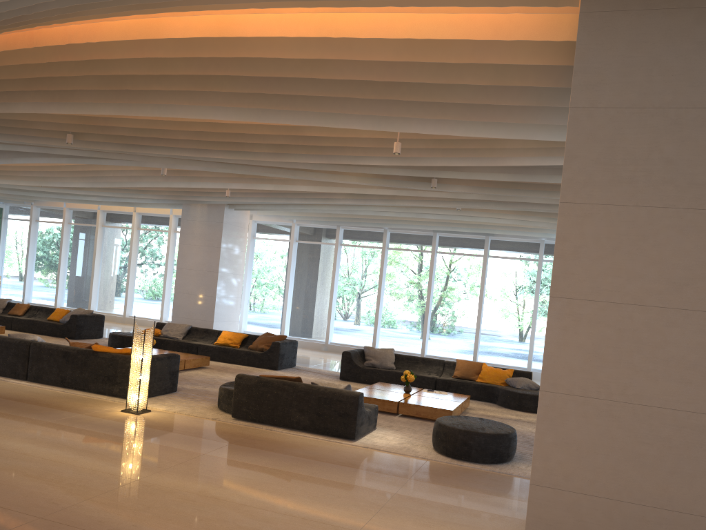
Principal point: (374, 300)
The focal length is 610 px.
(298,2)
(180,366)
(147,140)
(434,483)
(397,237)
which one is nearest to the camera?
(298,2)

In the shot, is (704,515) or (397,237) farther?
(397,237)

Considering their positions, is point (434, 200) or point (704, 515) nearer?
point (704, 515)

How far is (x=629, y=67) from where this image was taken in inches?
154

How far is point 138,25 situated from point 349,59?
205cm

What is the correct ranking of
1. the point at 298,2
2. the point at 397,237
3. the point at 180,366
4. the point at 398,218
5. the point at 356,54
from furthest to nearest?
the point at 397,237 → the point at 398,218 → the point at 180,366 → the point at 356,54 → the point at 298,2

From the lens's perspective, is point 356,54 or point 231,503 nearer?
point 231,503

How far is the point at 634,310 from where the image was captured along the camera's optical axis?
153 inches

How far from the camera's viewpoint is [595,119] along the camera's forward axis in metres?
3.98

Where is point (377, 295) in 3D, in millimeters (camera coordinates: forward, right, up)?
(16624, 90, 126)

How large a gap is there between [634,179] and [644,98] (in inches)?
20.4

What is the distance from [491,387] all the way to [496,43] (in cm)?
692

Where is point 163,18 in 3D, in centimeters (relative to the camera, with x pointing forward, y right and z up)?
(565, -195, 260)

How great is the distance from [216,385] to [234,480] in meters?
4.72

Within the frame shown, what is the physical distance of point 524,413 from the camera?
402 inches

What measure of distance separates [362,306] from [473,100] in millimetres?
11423

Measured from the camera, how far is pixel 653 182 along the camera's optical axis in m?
3.86

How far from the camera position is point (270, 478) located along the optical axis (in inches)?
219

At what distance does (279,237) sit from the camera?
17819 mm

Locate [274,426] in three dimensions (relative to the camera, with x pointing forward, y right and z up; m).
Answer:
(7.55, -1.24, -1.55)

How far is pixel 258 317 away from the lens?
1798 cm

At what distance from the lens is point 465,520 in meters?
5.01

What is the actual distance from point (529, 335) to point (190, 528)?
12483 millimetres
